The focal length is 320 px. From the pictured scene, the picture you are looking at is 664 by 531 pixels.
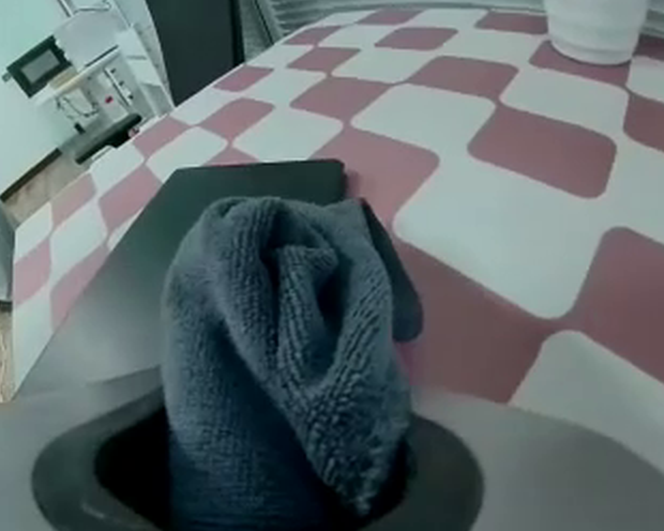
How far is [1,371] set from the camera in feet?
3.60

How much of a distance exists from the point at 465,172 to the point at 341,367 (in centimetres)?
15.3

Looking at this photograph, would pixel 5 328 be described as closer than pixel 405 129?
No

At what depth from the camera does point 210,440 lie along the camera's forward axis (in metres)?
0.07

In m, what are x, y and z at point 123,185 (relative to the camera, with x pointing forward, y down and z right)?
(0.277, -0.077, -0.212)

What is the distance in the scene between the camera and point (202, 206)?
201mm

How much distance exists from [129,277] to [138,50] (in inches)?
44.65

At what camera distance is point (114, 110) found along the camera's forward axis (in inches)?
40.69

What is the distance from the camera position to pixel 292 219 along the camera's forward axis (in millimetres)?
84

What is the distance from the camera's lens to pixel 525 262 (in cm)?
14.5

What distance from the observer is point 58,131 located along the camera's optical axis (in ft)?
7.74

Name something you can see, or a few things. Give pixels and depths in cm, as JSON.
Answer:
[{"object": "bunched grey cloth", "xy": [288, 337], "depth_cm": 7.4}]

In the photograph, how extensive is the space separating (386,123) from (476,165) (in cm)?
7.9

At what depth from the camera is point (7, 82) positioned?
68.44 inches

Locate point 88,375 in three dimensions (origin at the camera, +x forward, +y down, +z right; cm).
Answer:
(14.1, 6.5, -12.4)

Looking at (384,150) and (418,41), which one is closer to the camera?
(384,150)

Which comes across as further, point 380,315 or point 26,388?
point 26,388

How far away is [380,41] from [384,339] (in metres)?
0.37
